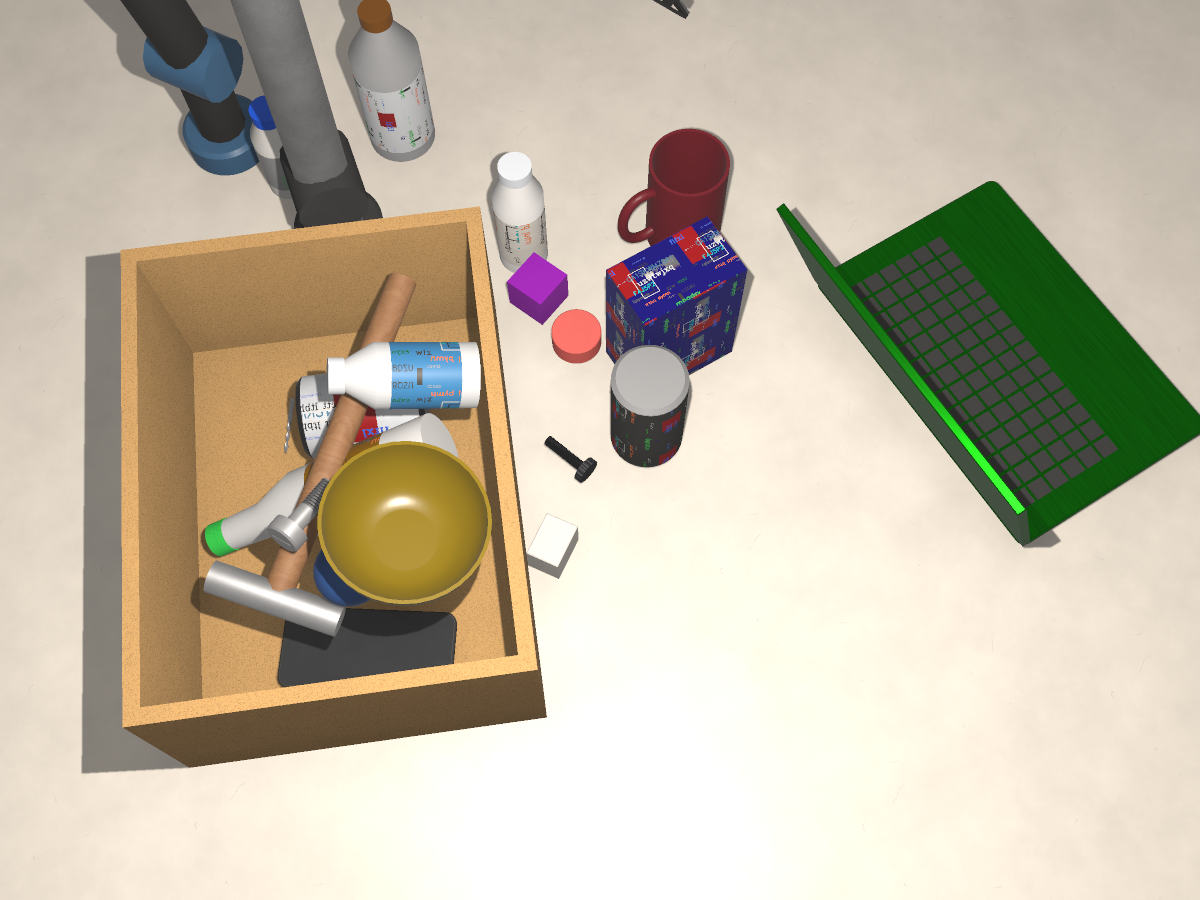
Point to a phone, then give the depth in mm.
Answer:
[367,646], 1154 mm

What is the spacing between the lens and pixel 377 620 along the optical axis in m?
1.163

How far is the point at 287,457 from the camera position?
1231 millimetres

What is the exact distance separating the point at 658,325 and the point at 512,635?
294mm

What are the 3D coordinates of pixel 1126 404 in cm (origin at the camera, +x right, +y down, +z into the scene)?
(48.2, -4.2, 123.9)

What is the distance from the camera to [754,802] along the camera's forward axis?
43.85 inches

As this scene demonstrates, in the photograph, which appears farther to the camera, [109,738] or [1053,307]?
[1053,307]

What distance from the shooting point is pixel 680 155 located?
1268mm

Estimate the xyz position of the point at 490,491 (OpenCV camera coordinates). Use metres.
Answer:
(-0.099, 0.037, 1.218)

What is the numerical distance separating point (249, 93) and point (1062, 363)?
0.851 meters

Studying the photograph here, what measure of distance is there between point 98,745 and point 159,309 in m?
0.374

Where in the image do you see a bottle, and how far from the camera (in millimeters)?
(391, 84), 1248 millimeters

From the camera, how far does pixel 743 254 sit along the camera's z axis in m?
1.315

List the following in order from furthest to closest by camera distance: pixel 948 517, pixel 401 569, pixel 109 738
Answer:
pixel 948 517
pixel 109 738
pixel 401 569

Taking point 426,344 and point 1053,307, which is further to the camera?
point 1053,307

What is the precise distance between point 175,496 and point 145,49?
1.355 ft

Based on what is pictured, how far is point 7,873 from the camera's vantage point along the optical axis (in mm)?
1094

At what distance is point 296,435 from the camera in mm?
1240

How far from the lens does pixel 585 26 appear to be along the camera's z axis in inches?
56.04
